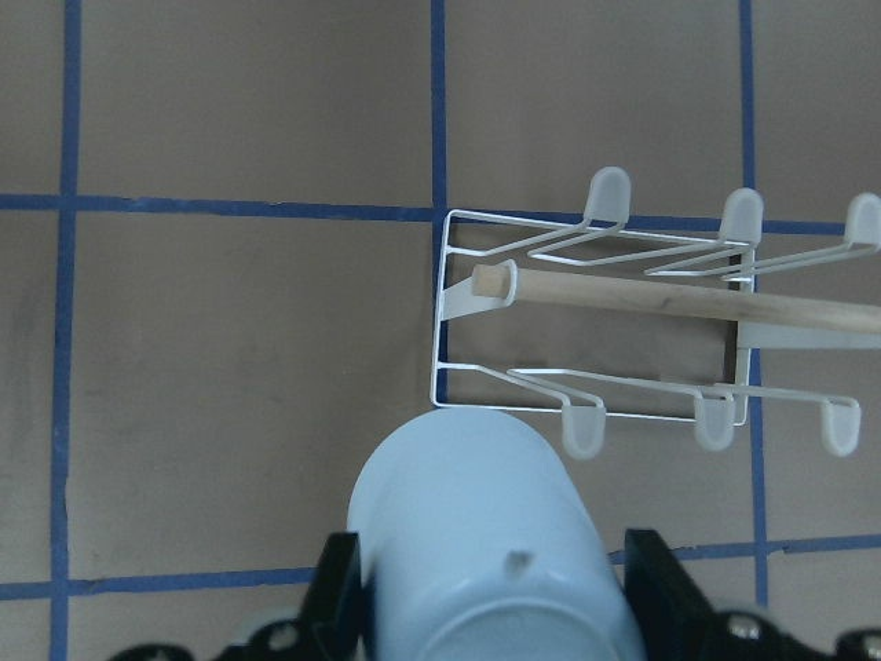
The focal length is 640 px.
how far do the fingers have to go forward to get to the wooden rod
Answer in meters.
Approx. 0.116 m
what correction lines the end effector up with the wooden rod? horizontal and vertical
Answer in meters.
0.027 m to the right and 0.064 m up
